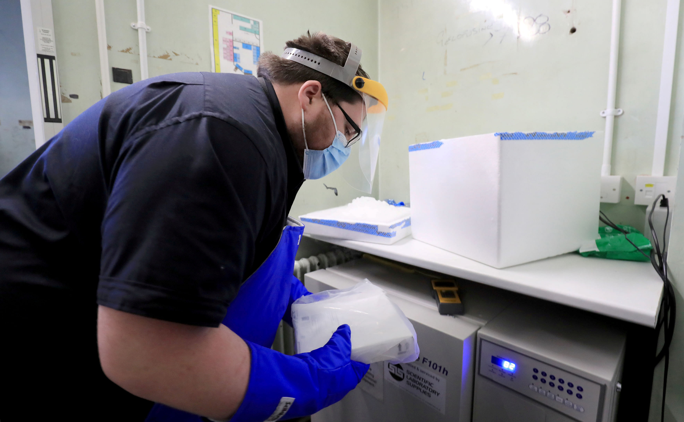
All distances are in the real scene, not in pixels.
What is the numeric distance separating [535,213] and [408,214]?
496 mm

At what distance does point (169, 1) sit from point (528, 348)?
1625 mm

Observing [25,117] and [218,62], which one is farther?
[218,62]

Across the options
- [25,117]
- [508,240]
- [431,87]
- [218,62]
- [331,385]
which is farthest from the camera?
[431,87]

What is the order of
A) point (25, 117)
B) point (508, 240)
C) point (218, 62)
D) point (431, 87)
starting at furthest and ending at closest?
1. point (431, 87)
2. point (218, 62)
3. point (25, 117)
4. point (508, 240)

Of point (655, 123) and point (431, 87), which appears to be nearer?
point (655, 123)

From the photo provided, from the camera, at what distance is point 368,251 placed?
41.5 inches

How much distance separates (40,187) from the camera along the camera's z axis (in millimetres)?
482

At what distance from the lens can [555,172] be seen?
2.60 feet

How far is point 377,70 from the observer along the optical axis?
6.10 ft

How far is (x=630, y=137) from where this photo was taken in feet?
3.38

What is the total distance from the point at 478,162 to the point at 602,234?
2.01ft

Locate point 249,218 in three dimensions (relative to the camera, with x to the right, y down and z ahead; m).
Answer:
(-0.13, 0.01, 0.42)

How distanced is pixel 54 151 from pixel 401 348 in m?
0.78

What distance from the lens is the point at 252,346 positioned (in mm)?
513

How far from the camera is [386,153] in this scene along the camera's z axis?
6.05 ft

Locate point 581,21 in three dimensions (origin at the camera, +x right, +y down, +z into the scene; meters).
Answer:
(0.88, -0.70, 1.09)

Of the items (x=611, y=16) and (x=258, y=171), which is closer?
(x=258, y=171)

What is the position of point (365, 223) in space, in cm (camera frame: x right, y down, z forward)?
(9, 5, 108)

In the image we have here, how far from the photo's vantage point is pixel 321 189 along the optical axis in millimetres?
1652

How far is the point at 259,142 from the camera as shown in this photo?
44 centimetres

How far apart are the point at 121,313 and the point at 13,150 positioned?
1.07 meters

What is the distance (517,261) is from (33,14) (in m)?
1.59
